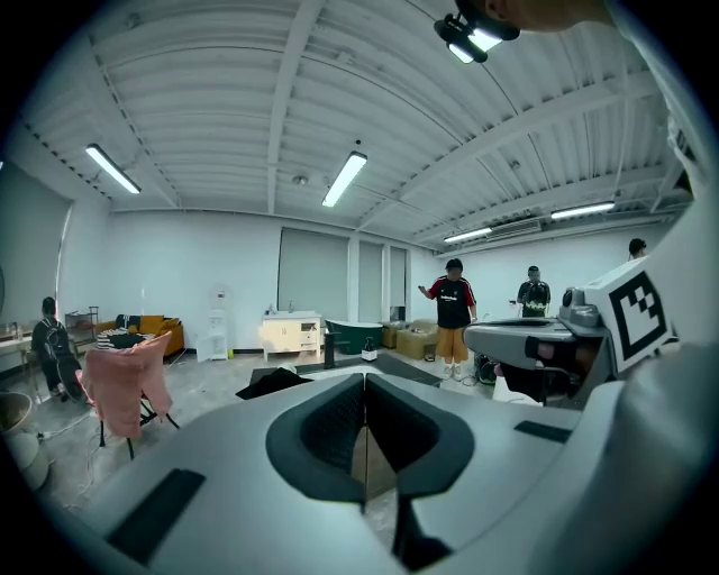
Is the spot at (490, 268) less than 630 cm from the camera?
yes
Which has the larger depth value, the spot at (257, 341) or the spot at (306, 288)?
I think the spot at (306, 288).
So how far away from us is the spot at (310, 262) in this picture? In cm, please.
I'd estimate 352 cm.
